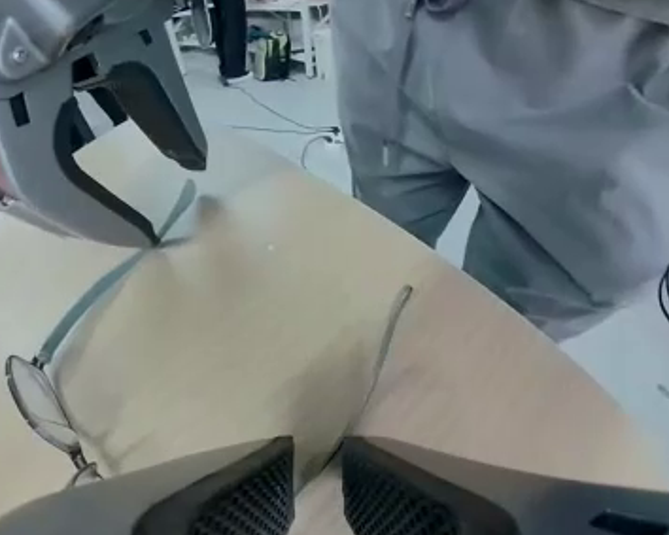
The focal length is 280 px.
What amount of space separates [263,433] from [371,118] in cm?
35.5

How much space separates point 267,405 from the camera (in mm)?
126

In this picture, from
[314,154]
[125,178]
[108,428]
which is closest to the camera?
[108,428]

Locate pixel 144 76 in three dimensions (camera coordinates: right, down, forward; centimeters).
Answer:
(-9.7, -10.4, 12.0)

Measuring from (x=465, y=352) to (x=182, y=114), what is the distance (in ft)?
0.711

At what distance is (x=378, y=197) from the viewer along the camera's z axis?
453mm

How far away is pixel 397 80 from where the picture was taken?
0.269 meters

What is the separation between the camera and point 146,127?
153mm

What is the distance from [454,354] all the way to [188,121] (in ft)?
0.690

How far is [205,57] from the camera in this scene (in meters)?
2.778

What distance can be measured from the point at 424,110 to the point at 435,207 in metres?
0.199

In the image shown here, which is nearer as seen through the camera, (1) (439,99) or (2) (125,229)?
(2) (125,229)

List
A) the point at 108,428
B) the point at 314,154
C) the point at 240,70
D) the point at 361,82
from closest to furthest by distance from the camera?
the point at 108,428, the point at 361,82, the point at 314,154, the point at 240,70

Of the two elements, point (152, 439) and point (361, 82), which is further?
point (361, 82)

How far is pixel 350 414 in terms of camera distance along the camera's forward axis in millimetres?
126

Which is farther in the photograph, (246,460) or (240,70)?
(240,70)

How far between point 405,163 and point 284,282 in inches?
11.05

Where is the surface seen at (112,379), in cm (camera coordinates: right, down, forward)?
(-12.4, 6.0, 12.6)

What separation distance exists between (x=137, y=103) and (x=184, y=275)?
10.8 centimetres

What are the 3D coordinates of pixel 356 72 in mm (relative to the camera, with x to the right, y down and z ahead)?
(27, -225, 303)

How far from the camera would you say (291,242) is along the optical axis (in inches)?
7.00

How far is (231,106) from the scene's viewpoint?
1.999 m

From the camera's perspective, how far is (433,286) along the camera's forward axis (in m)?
0.166
